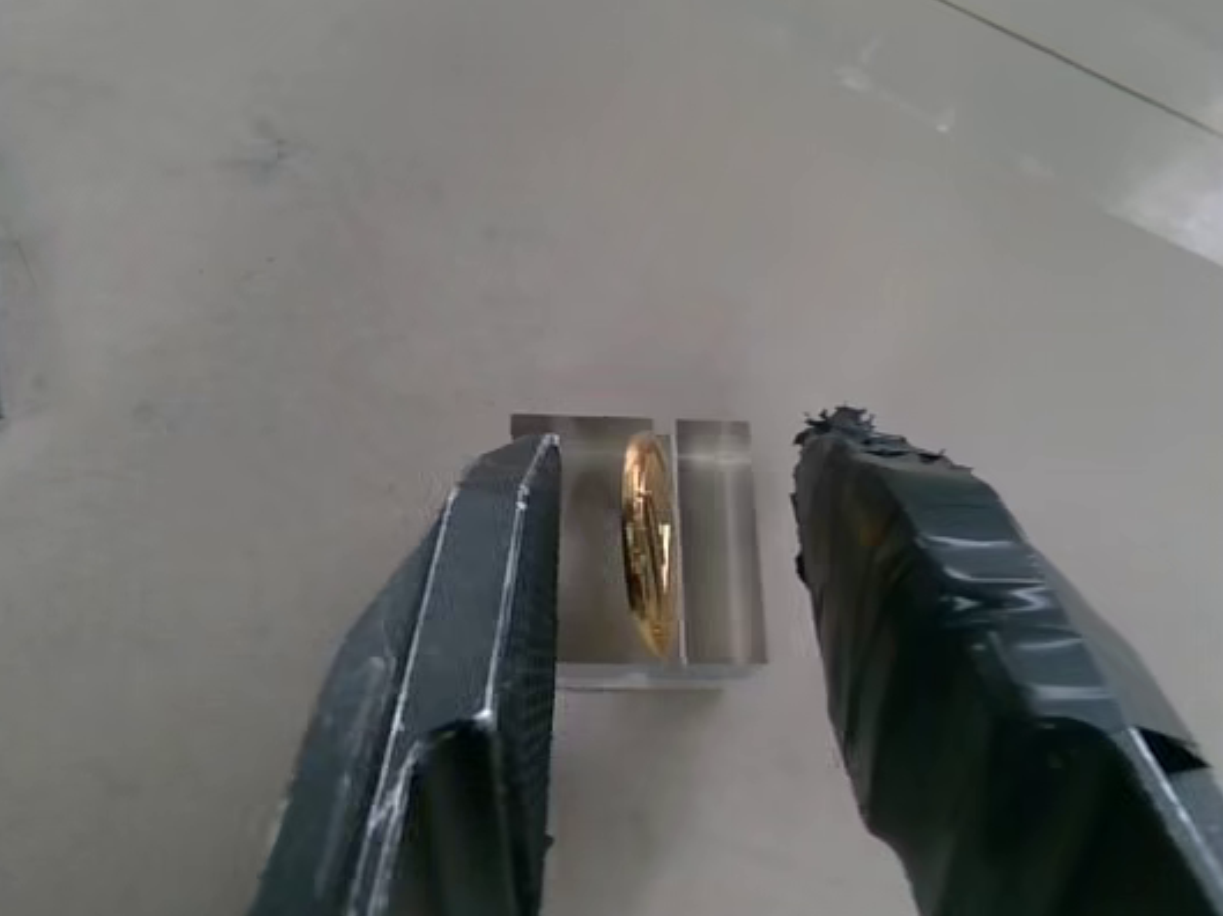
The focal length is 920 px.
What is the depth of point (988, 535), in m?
0.07
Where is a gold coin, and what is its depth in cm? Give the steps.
Location: (653, 584)
Edge pixels: (645, 433), (652, 650)
Size in the image = sqrt((652 - 645)^2 + (650 - 433)^2) = 217 px
True size: about 3.0 cm
Depth = focal length * true size / size in the image = 920 * 3.0 / 217 = 12.7 cm
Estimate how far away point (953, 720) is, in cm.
6.4
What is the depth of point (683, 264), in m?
0.15
